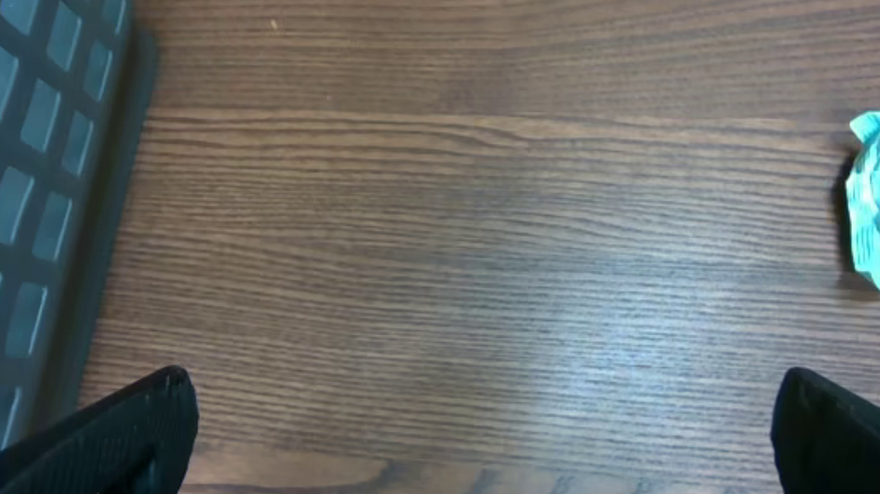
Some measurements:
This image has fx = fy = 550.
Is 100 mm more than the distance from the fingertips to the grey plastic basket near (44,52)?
no
